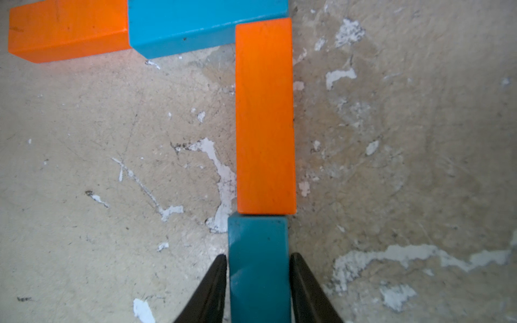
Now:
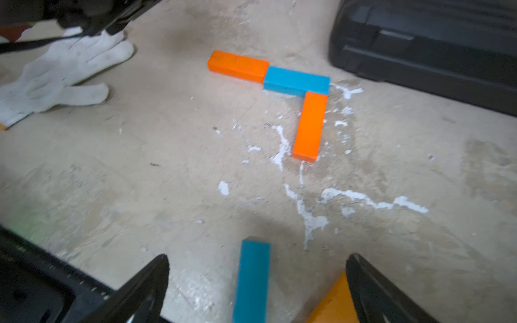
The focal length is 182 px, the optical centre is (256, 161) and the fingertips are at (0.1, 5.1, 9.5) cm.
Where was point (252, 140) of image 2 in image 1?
[162, 194]
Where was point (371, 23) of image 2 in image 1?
out of view
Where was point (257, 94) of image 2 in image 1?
[139, 78]
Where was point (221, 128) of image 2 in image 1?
[100, 188]
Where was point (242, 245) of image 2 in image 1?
out of view
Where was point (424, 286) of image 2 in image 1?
out of view
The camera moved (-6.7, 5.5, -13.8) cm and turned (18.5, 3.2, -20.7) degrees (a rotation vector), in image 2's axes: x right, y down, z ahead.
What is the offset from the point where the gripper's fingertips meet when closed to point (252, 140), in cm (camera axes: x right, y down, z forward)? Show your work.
In image 1: (162, 194)
Lens distortion: small
With the camera's turn undone = (162, 194) rotated by (-18.5, -3.2, 20.7) degrees = (122, 218)
Shift in x = 122 − 252 = -130 px
Pixels from centre = 122 − 256 = -134 px
Depth = (focal length × move right − pixels from centre × move ahead) ÷ shift = (182 × (-6.7) − (-134) × (-13.8)) ÷ (-130) = (-1219.4 − 1849.2) ÷ (-130) = -3068.6 ÷ (-130) = 23.6 cm
Right of the camera ≈ -0.6 cm
Down from the camera ≈ -2.4 cm
Offset = (right, down, depth) − fingertips = (-0.6, -2.4, 23.6) − (0.1, 5.1, 9.5) = (-0.7, -7.5, 14.1) cm
Between the fingers? no
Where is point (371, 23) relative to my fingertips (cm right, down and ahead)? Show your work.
In image 1: out of view, so can't triangulate
Depth by eye ≈ 21.0 cm
Right of the camera ≈ 13.4 cm
Down from the camera ≈ -14.8 cm
Offset = (right, down, depth) − fingertips = (13.4, -14.8, 21.0) − (0.1, 5.1, 9.5) = (13.3, -19.9, 11.5) cm
Between the fingers? no
